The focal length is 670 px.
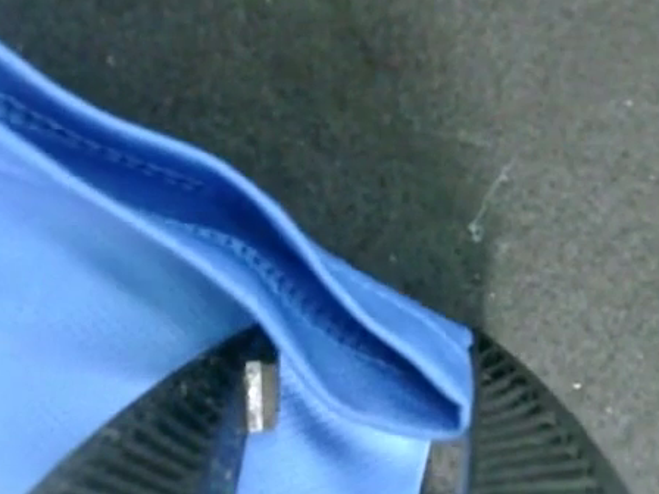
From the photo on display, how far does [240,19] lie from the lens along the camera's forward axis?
0.123 metres

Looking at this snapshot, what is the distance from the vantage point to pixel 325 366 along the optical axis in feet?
0.384

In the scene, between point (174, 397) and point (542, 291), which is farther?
point (542, 291)

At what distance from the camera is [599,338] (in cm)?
13.8

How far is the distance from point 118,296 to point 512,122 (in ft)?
0.276

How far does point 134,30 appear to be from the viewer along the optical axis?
0.124 metres

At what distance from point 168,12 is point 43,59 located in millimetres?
26

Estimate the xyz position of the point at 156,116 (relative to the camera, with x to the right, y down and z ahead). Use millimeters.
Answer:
(-33, -25, 128)

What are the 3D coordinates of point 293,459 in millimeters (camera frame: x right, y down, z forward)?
(-7, 41, 131)

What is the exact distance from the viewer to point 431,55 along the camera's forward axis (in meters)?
0.125

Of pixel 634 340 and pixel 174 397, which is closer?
pixel 174 397

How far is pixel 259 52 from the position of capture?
125mm

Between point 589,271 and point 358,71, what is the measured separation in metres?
0.060

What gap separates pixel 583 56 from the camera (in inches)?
4.92

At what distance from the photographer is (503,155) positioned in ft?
0.424

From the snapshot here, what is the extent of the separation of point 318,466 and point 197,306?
0.039 metres

